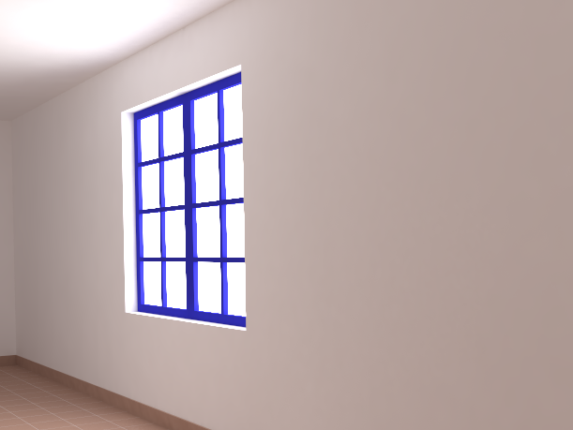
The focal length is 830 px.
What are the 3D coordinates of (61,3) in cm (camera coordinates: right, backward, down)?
(-122, -451, -114)

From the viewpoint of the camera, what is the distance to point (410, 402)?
3341 millimetres

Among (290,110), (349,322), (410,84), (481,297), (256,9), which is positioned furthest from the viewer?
(256,9)

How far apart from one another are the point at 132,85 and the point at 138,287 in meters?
1.42

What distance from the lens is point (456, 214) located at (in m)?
3.14

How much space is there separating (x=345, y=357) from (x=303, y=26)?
1569mm

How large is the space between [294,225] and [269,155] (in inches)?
16.8

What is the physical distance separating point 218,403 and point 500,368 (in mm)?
2152

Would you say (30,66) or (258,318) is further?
(30,66)

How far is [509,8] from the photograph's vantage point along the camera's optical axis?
2.94 m

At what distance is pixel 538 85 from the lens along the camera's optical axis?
2830mm

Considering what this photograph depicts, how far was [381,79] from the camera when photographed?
11.5ft

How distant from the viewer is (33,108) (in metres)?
7.73

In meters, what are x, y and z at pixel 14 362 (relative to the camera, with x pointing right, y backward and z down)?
(-2.78, -8.34, 1.51)

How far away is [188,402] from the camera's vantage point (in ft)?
16.5

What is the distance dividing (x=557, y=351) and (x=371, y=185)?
3.69 ft

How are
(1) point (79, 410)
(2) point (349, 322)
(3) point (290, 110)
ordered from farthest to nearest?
1. (1) point (79, 410)
2. (3) point (290, 110)
3. (2) point (349, 322)

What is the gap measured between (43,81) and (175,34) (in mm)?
1818

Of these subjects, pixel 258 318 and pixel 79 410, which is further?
pixel 79 410

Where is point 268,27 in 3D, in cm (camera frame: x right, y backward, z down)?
(-9, -426, -95)

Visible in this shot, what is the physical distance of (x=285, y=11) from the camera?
13.6 ft

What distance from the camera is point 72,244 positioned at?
6.85 metres

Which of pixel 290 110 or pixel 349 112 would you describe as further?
pixel 290 110
